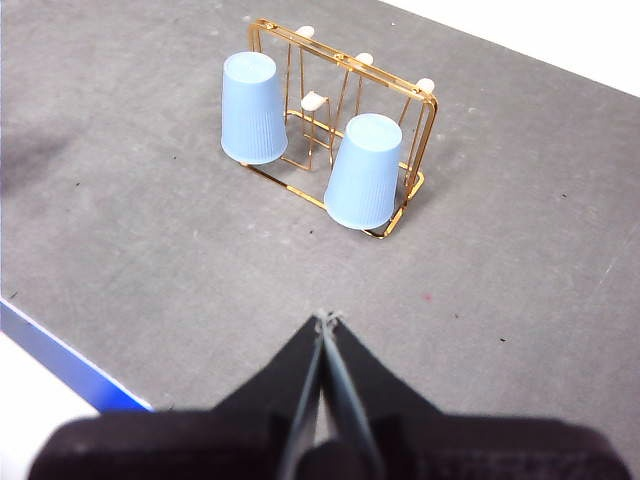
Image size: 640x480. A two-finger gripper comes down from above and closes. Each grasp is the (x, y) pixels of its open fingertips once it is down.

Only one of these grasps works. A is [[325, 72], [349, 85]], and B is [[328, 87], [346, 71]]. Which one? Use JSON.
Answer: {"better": "B", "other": "too_narrow"}

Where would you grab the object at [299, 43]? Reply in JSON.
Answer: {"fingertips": [[329, 87], [344, 71]]}

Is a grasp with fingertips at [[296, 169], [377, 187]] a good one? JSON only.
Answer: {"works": false, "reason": "slips"}

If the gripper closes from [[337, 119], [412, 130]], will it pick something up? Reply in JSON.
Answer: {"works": false, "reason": "misses"}

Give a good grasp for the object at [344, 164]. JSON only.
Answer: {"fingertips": [[328, 154], [406, 169]]}

